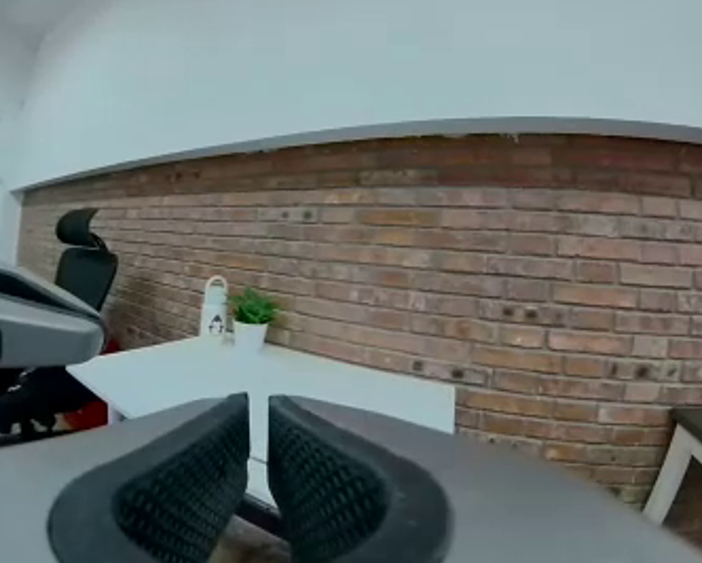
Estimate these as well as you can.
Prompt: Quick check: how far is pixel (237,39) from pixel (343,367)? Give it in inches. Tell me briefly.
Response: Pixel (237,39) and pixel (343,367) are 48.9 inches apart.

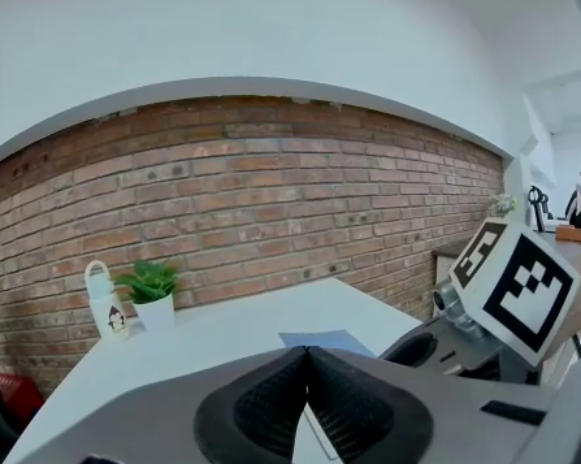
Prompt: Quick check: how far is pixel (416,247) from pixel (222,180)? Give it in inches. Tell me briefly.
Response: Pixel (416,247) and pixel (222,180) are 38.0 inches apart.

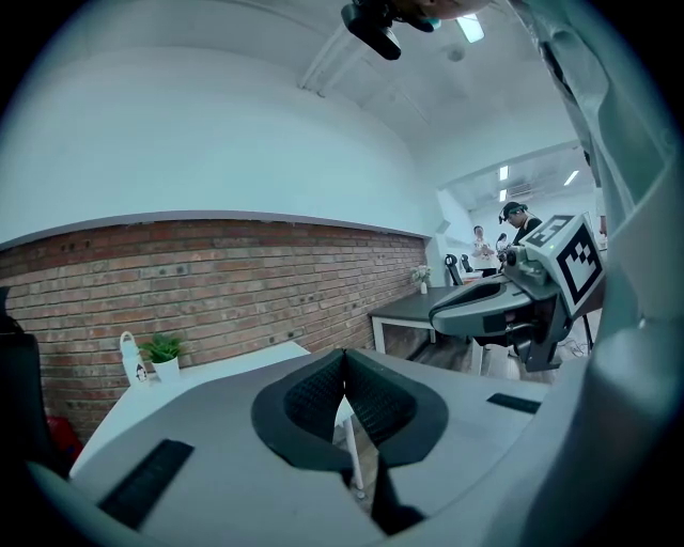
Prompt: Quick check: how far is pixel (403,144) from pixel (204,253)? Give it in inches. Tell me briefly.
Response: Pixel (403,144) and pixel (204,253) are 123.1 inches apart.

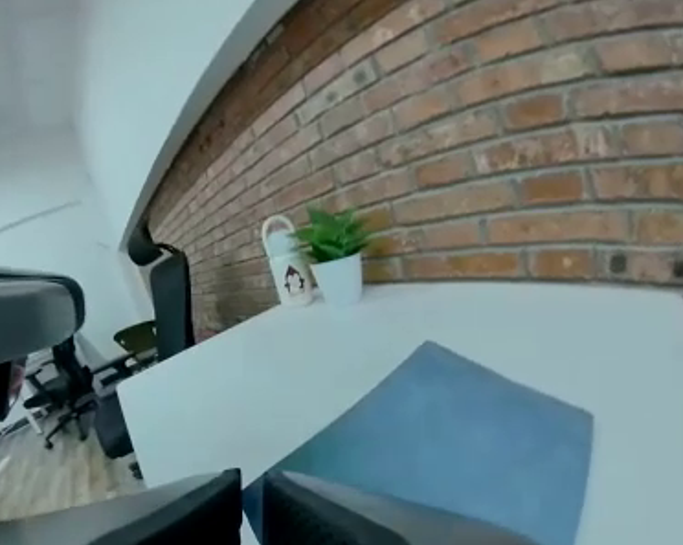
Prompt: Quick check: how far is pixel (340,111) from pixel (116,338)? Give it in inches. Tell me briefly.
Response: Pixel (340,111) and pixel (116,338) are 81.5 inches apart.

